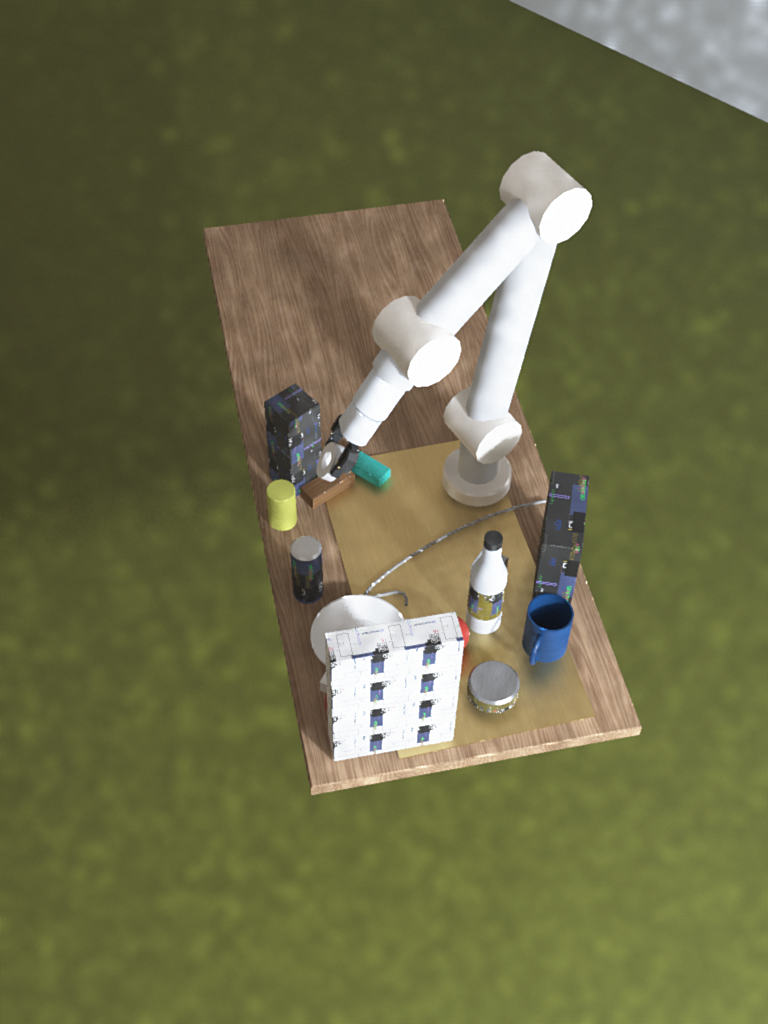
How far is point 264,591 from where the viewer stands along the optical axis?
133.40 inches

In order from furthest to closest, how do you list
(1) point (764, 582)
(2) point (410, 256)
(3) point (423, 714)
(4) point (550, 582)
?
(1) point (764, 582) > (2) point (410, 256) > (4) point (550, 582) > (3) point (423, 714)

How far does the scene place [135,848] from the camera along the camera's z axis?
9.669 ft

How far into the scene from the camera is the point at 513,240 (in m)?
2.00

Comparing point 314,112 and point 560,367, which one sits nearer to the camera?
point 560,367

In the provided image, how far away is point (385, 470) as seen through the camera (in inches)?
97.36

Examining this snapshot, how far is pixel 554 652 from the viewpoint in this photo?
2.22m

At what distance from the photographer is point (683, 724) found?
3163 millimetres

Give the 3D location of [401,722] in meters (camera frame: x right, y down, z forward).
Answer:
(0.027, 0.327, 2.066)

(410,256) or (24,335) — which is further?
(24,335)

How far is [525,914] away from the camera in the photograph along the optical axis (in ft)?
9.40

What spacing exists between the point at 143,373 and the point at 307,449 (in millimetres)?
1613

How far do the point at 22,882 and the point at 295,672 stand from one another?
1072mm

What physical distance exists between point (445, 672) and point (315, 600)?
39.9 centimetres

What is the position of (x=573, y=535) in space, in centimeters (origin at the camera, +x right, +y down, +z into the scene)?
(30.5, 3.8, 213.5)

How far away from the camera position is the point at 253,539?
3.49 meters

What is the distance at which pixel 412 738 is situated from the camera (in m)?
2.11

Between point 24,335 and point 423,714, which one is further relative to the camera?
point 24,335

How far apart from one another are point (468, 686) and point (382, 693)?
23.7cm

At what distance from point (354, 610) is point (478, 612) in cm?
21.8

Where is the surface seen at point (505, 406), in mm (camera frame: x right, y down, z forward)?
(210, -182, 2297)

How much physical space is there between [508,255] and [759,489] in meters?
1.85

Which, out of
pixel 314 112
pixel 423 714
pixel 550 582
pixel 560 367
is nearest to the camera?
pixel 423 714
